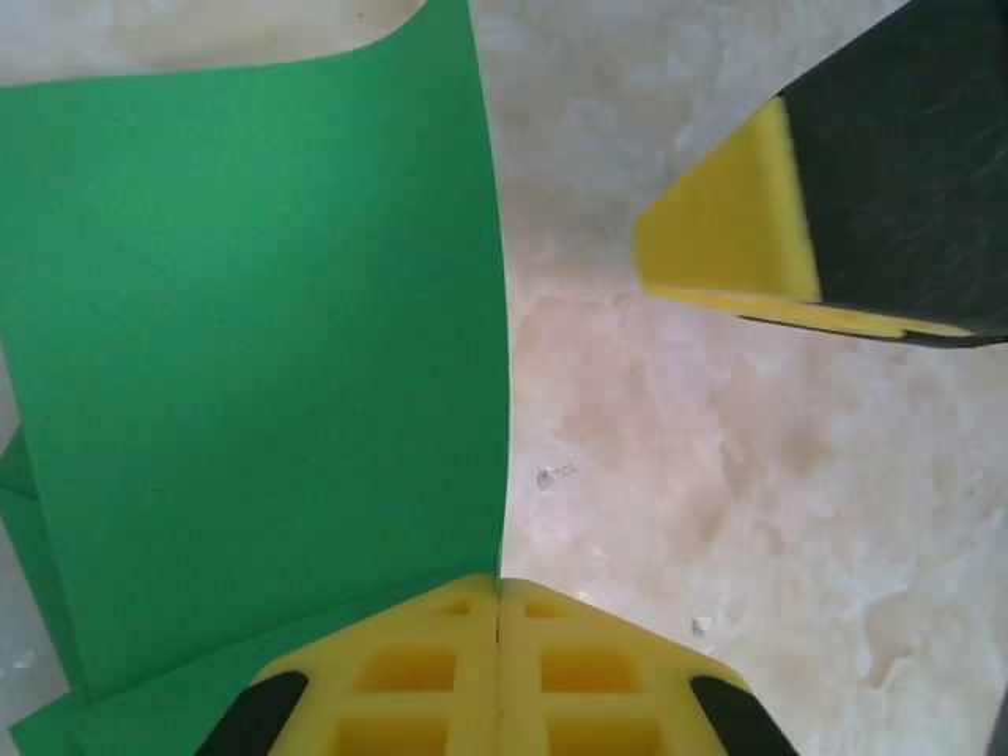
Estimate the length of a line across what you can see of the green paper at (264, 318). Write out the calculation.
Real span ≈ 13.6 cm
Edges: (213, 71), (325, 606)
Span in the image = √((325 - 213)² + (606 - 71)²) = 547 px
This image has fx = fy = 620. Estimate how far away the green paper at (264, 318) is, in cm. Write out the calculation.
Depth = focal length · real span / span in the image = 620 · 13.6 / 547 = 15.4 cm
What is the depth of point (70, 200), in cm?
13.5
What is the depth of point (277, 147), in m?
0.16
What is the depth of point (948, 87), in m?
0.09
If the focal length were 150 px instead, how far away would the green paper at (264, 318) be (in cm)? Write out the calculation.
Depth = focal length · real span / span in the image = 150 · 13.6 / 547 = 3.7 cm
